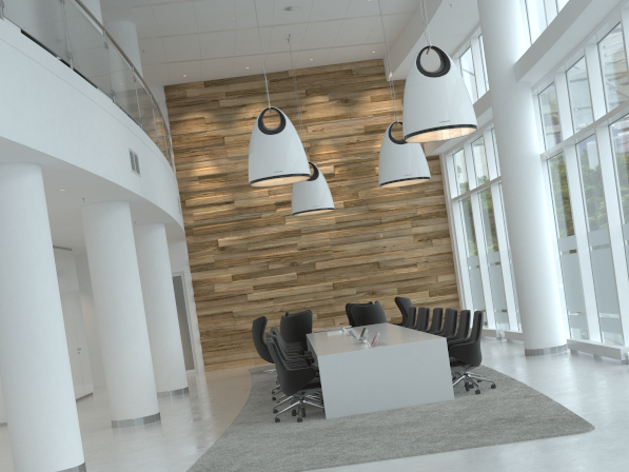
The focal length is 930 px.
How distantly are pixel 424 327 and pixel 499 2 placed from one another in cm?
522

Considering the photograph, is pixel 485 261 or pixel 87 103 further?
pixel 485 261

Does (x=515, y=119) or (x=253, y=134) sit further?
(x=515, y=119)

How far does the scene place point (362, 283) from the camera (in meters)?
21.9

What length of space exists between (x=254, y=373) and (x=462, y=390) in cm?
828

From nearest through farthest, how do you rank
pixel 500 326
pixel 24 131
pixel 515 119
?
1. pixel 24 131
2. pixel 515 119
3. pixel 500 326

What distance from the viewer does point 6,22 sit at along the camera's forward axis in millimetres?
9417

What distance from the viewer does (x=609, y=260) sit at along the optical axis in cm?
1288

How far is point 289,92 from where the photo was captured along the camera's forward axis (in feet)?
72.8

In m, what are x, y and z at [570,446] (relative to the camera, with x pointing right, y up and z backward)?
(1.99, -1.63, -7.07)

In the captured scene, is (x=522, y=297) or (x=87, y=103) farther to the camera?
(x=522, y=297)

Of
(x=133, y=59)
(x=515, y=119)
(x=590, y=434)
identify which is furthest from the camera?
(x=133, y=59)

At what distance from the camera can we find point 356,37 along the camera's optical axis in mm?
20128

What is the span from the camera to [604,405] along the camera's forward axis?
8.77m

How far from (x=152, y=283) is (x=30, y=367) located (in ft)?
25.3

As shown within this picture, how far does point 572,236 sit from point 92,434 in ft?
25.5

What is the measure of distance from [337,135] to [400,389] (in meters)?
12.2

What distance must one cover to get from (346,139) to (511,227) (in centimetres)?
808

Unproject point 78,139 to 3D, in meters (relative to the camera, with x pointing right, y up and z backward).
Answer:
(-2.47, 1.00, -10.14)

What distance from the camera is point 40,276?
923 cm

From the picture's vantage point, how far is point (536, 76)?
47.2 ft

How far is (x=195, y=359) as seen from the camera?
22.0 meters

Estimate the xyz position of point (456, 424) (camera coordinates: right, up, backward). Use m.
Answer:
(1.38, -1.82, -8.88)
